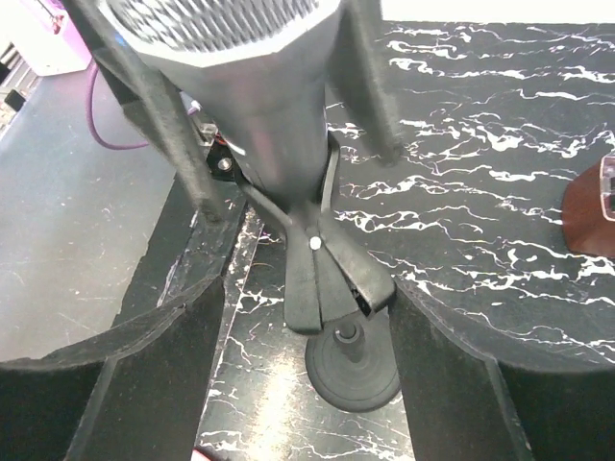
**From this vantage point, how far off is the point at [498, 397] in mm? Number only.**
64

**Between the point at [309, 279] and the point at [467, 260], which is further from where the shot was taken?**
point at [467, 260]

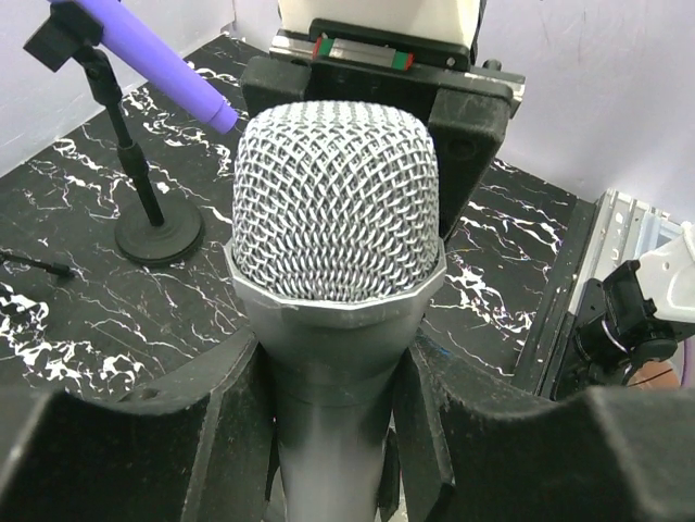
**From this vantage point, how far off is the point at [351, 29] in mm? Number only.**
126

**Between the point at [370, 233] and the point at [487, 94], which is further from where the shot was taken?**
point at [487, 94]

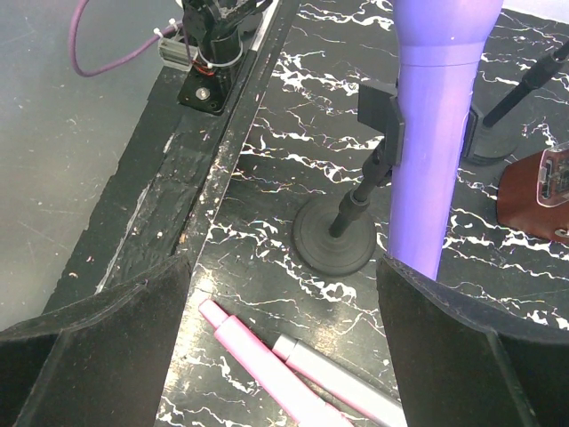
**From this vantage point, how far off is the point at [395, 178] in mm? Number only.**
189

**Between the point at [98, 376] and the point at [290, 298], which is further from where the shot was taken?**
point at [290, 298]

